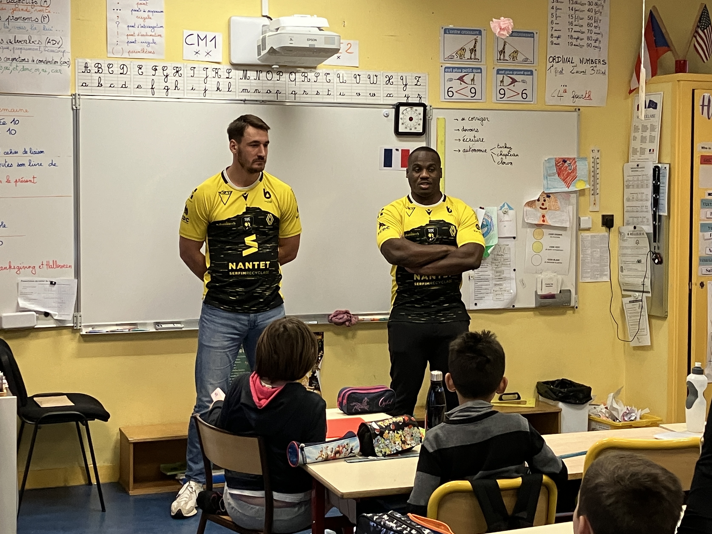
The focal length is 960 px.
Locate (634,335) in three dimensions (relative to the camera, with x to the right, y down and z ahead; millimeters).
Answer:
(1759, 435, 6034)

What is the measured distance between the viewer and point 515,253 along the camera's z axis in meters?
5.82

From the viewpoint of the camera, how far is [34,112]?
4.84 metres

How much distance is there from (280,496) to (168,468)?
205 centimetres

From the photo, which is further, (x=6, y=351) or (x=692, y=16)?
(x=692, y=16)

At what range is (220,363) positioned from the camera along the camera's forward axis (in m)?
4.52

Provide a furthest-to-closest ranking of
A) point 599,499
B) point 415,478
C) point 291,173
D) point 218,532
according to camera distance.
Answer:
point 291,173
point 218,532
point 415,478
point 599,499

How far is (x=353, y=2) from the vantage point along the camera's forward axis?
17.8ft

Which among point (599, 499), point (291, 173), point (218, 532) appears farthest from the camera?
point (291, 173)

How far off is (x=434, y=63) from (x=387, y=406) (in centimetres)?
257

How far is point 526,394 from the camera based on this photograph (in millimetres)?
5937

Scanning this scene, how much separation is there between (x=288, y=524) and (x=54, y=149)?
8.67ft

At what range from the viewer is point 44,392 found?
497 centimetres

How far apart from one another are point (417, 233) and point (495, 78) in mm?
1500

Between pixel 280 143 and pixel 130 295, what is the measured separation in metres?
1.16

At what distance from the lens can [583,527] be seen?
1604mm

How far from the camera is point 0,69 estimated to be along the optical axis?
15.7ft

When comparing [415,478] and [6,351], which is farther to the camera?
[6,351]

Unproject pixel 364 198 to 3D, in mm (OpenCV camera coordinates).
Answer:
(49, -391, 5477)

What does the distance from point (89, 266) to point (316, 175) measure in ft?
4.36

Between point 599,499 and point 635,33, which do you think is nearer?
point 599,499

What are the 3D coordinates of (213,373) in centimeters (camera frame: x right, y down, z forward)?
(-67, 50, 451)

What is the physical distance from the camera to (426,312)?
472 centimetres
